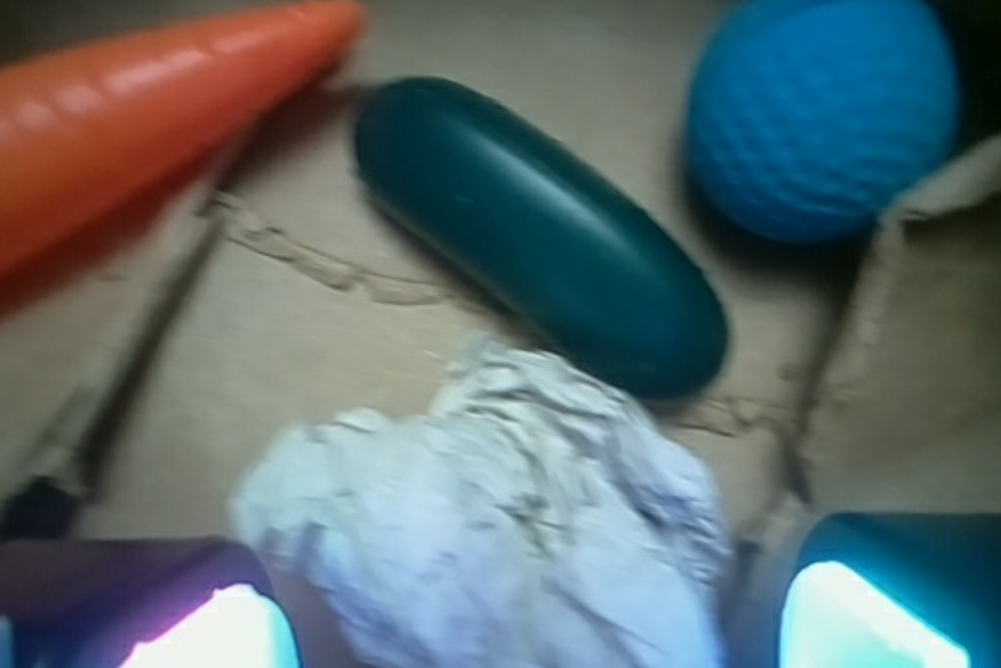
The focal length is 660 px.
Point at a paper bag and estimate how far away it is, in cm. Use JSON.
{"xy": [298, 343], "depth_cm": 10.8}
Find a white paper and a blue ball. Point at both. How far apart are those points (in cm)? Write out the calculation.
White paper: pixel (506, 552), depth: about 7.3 cm
Blue ball: pixel (823, 106), depth: about 8.3 cm
Offset in the image plane: about 6.8 cm
Depth offset = 8.3 - 7.3 = 1.0 cm
Straight-line distance = sqrt(offset in the image plane^2 + depth offset^2) = sqrt(6.8^2 + 1.0^2) = 6.9 cm
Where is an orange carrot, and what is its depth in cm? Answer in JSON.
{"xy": [92, 135], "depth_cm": 9.2}
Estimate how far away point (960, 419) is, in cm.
10.7
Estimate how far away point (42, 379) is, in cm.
10.2
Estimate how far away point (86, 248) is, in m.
0.106
